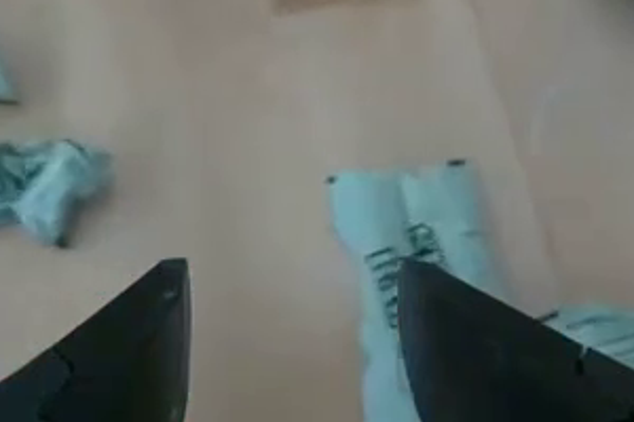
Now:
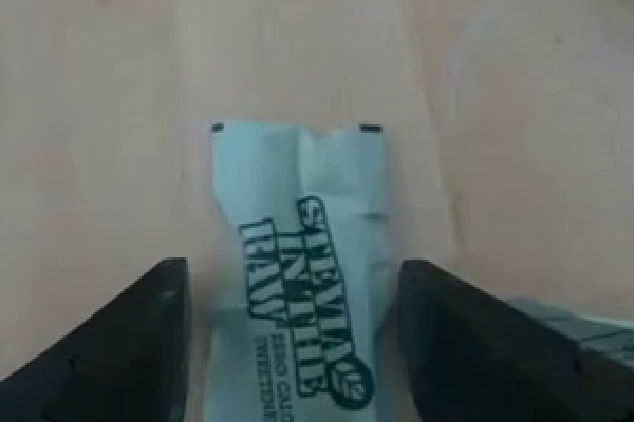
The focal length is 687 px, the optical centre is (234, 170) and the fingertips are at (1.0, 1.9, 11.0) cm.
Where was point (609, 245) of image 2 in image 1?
out of view
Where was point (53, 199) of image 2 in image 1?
[215, 248]
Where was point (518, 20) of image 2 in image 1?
[587, 79]
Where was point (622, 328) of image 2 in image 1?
out of view
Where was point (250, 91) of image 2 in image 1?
[367, 149]
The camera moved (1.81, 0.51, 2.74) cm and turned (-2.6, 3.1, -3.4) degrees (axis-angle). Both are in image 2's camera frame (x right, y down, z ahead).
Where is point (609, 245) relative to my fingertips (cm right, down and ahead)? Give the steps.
Match in image 1: out of view, so can't triangulate
Depth by eye ≈ 11.2 cm
Right of the camera = (x - centre x) * depth / focal length = (609 - 234) * 11.2 / 687 = 6.1 cm
Down from the camera = (y - centre y) * depth / focal length = (245 - 170) * 11.2 / 687 = 1.2 cm
Offset = (right, down, depth) - fingertips = (6.1, 1.2, 11.2) - (1.0, 1.9, 11.0) = (5.1, -0.7, 0.2) cm
Would closing now pinch that exact spot? no
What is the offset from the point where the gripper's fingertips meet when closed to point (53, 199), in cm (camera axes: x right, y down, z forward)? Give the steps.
Match in image 1: (215, 248)
Lens distortion: small
Corrected for the turn = (215, 248) rotated by (2.6, -3.1, 3.4) degrees = (174, 214)
Shift in x = 174 - 53 = 121 px
Pixels from centre = 174 - 234 = -60 px
Depth = (focal length * move right - pixels from centre * move ahead) / shift = (687 * 1.81 - (-60) * 2.74) / 121 = (1243.47 - (-164.4)) / 121 = 1407.87 / 121 = 11.6 cm
Right of the camera = (x - centre x) * depth / focal length = (53 - 234) * 11.6 / 687 = -3.1 cm
Down from the camera = (y - centre y) * depth / focal length = (199 - 170) * 11.6 / 687 = 0.5 cm
Offset = (right, down, depth) - fingertips = (-3.1, 0.5, 11.6) - (1.0, 1.9, 11.0) = (-4.1, -1.4, 0.6) cm
Would closing now pinch that exact spot? maybe
